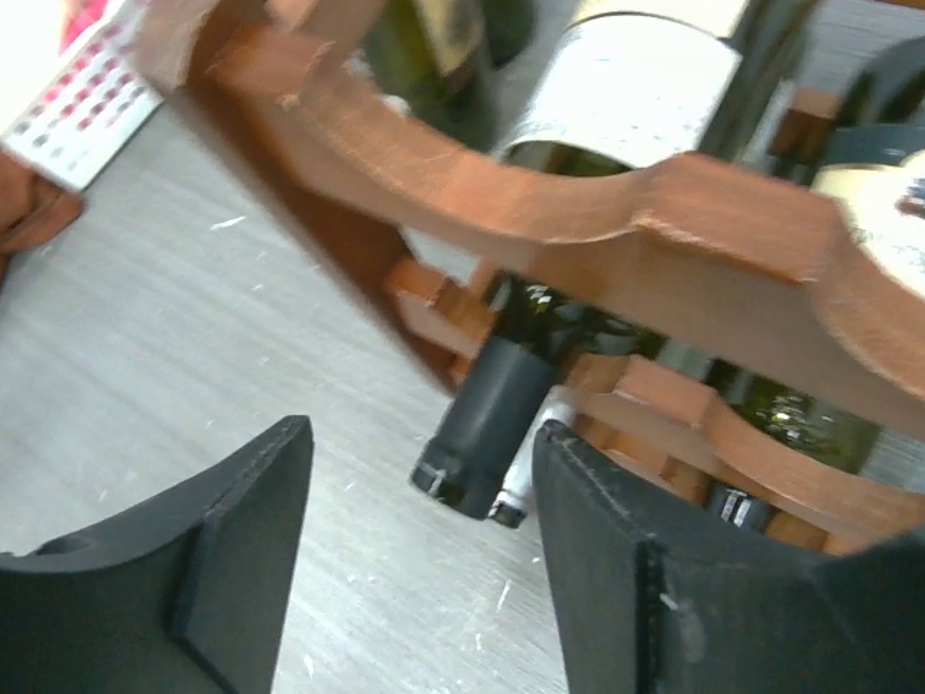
The off-center distance of the scalloped rail at (648, 405) from the gripper centerline is 7.0 cm to the right.
The gap from the gripper tips to the rack at (661, 242) is around 7.5 cm.
The gap from the gripper tips to the wine bottle at (619, 114) is around 11.0 cm.
